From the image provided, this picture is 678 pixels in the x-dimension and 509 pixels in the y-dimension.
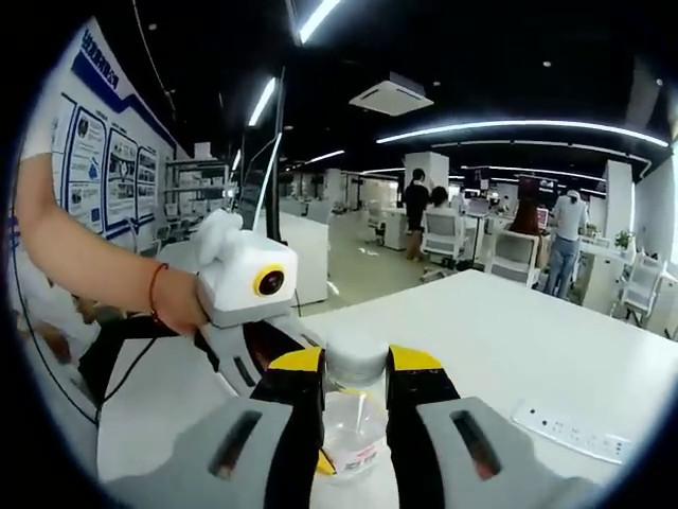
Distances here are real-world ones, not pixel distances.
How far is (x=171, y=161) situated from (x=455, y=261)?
5239mm

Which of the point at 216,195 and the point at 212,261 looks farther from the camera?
the point at 216,195

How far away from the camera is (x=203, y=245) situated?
12.5cm

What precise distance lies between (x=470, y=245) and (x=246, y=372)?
372.9 centimetres

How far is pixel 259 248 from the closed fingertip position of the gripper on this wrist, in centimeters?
9.0

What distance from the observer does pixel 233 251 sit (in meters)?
0.125

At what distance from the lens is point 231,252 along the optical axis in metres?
0.125

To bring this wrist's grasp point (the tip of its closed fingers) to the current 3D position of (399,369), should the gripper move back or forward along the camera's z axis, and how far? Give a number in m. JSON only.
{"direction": "back", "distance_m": 0.042}

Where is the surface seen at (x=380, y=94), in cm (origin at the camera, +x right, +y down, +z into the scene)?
(42.4, -218.3, 266.3)

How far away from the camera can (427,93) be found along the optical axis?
105.17 inches

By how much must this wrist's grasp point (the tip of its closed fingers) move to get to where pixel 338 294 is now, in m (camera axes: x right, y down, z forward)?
(-0.146, 0.442, 2.197)

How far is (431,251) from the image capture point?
8.654 feet

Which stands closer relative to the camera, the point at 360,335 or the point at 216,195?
the point at 360,335

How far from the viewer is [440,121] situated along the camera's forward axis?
3.659 meters

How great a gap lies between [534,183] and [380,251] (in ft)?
9.372

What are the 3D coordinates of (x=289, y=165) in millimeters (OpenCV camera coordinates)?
(-1488, -1961, 5039)

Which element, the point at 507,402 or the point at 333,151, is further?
the point at 333,151

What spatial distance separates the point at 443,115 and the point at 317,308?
3.847m

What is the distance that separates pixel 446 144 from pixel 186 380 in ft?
20.491

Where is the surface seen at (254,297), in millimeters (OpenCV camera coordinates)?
(-66, 34, 140)

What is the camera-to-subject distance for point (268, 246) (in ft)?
0.481

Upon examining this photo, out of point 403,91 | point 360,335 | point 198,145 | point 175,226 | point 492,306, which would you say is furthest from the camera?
point 198,145

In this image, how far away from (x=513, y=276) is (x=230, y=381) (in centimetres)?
216.3

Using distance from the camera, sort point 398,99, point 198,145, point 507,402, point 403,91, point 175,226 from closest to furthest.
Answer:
point 507,402 → point 403,91 → point 398,99 → point 175,226 → point 198,145

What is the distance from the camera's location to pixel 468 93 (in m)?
2.421

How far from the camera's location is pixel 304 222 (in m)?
2.206

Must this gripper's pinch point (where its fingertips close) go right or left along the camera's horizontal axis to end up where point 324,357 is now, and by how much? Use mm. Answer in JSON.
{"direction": "left", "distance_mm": 25}
